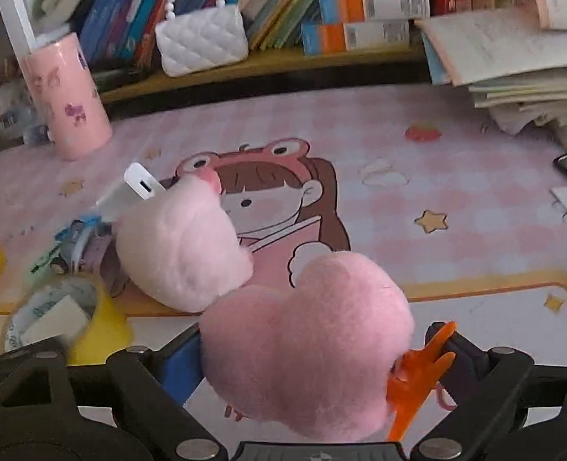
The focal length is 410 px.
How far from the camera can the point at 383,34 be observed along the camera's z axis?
1.643ft

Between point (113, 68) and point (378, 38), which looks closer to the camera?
point (378, 38)

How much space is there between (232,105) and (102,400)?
19.79 inches

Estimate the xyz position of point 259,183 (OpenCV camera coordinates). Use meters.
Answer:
(-0.022, -0.043, 0.381)

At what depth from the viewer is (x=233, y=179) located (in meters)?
0.394

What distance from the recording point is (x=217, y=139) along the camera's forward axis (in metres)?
0.470

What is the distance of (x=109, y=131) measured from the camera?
1.786 ft

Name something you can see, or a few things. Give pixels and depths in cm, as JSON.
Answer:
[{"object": "pink heart plush", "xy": [310, 355], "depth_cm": 10.1}, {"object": "orange clip", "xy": [416, 378], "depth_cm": 10.0}]

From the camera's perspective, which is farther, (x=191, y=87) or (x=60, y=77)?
(x=191, y=87)

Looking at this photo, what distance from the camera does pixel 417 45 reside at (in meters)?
0.498

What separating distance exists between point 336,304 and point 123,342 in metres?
0.198

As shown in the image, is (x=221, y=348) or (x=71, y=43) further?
(x=71, y=43)

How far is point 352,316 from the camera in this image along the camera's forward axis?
10.2 cm

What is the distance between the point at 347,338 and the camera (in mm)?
99

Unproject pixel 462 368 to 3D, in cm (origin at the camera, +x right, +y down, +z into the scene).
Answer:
(4.5, 3.6, 9.5)

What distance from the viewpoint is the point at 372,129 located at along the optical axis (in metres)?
0.422

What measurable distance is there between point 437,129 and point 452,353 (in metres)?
0.351

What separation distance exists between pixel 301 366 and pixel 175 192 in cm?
17.0
